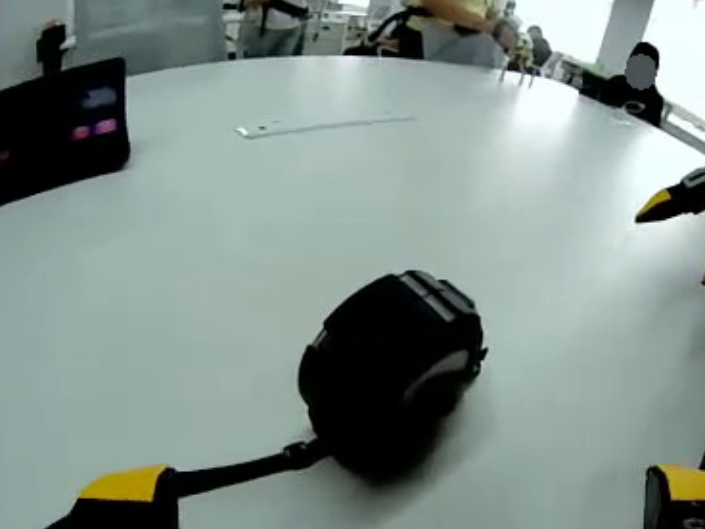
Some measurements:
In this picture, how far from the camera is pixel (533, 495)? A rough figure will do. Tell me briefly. The depth is 7 in.
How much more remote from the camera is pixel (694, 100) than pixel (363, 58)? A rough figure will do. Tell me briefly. Close to 87 in.
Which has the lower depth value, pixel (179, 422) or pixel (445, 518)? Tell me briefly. That's pixel (445, 518).
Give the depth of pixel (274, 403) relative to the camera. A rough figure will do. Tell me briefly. Pixel (274, 403) sits about 9 in away.
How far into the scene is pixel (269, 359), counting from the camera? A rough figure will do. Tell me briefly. Pixel (269, 359) sits about 10 in away.
